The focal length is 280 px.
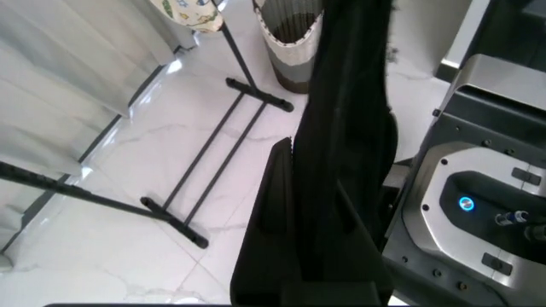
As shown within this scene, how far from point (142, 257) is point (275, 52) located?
1020 millimetres

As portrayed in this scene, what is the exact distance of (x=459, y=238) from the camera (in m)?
0.291

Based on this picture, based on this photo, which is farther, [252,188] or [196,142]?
[196,142]

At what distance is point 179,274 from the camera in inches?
44.72

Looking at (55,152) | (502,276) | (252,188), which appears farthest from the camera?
(55,152)

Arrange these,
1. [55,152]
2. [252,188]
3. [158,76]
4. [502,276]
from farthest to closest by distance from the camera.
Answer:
[158,76] → [55,152] → [252,188] → [502,276]

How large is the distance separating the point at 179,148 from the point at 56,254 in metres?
0.761

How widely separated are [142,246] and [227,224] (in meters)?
0.407

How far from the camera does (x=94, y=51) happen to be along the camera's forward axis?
1.329 meters

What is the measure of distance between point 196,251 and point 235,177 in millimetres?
347

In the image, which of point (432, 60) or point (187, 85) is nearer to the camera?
point (432, 60)

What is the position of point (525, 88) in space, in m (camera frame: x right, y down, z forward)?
(0.292, -0.077, 0.316)

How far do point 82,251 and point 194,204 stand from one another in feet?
1.936

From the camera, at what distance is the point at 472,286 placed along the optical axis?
28.9 cm

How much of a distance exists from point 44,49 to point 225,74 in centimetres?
78.3

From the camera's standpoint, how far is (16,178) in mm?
631

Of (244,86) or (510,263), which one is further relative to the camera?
(244,86)

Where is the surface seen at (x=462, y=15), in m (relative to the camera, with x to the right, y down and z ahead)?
(0.899, -0.655, 1.292)

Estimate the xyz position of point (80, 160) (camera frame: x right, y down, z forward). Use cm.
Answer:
(-102.3, 3.0, 148.1)

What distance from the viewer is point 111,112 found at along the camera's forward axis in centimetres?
152.1

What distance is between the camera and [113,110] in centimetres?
146.6

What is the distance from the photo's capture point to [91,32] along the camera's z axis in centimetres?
126.8

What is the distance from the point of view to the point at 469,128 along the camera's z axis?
349mm
